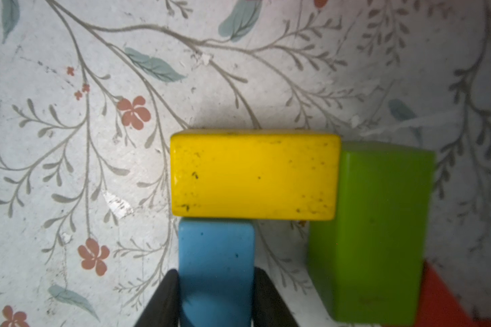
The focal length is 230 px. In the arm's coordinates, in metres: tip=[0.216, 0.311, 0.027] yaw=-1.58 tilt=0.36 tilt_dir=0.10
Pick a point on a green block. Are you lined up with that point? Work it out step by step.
Green block: at (373, 236)
Going straight down, the gripper lands at: (219, 283)
Gap right in the image ≈ 0.054 m
Gap up in the image ≈ 0.026 m
Image right, in the arm's axes = (cos(yaw), sin(yaw)) = (cos(-1.58), sin(-1.58)) = (-0.009, -1.000)
Image up, in the arm's axes = (-sin(yaw), cos(yaw)) = (1.000, -0.009)
Move = gap right · image right + gap up · image up = 0.054 · (-0.009, -1.000) + 0.026 · (1.000, -0.009) = (0.026, -0.054) m
Goal = tip + move = (0.216, 0.311) + (0.026, -0.054) = (0.242, 0.257) m
Length of the move = √(0.026² + (-0.054)²) = 0.060 m
Lined up (within 0.02 m)? 0.060 ≥ 0.02, so no
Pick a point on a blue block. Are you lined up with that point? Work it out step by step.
Blue block: at (216, 250)
Going straight down, the gripper lands at: (219, 283)
Gap right in the image ≈ 0.000 m
Gap up in the image ≈ 0.019 m
Image right, in the arm's axes = (cos(yaw), sin(yaw)) = (cos(-1.58), sin(-1.58)) = (-0.009, -1.000)
Image up, in the arm's axes = (-sin(yaw), cos(yaw)) = (1.000, -0.009)
Move = gap right · image right + gap up · image up = 0.000 · (-0.009, -1.000) + 0.019 · (1.000, -0.009) = (0.019, 0.000) m
Goal = tip + move = (0.216, 0.311) + (0.019, 0.000) = (0.235, 0.311) m
Length of the move = √(0.019² + 0.000²) = 0.019 m
Lined up (within 0.02 m)? 0.019 < 0.02, so yes
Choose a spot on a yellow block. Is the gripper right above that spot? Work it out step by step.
Yellow block: at (254, 175)
Going straight down, the gripper lands at: (219, 283)
Gap right in the image ≈ 0.013 m
Gap up in the image ≈ 0.045 m
Image right, in the arm's axes = (cos(yaw), sin(yaw)) = (cos(-1.58), sin(-1.58)) = (-0.009, -1.000)
Image up, in the arm's axes = (-sin(yaw), cos(yaw)) = (1.000, -0.009)
Move = gap right · image right + gap up · image up = 0.013 · (-0.009, -1.000) + 0.045 · (1.000, -0.009) = (0.045, -0.013) m
Goal = tip + move = (0.216, 0.311) + (0.045, -0.013) = (0.261, 0.298) m
Length of the move = √(0.045² + (-0.013)²) = 0.047 m
Lined up (within 0.02 m)? 0.047 ≥ 0.02, so no
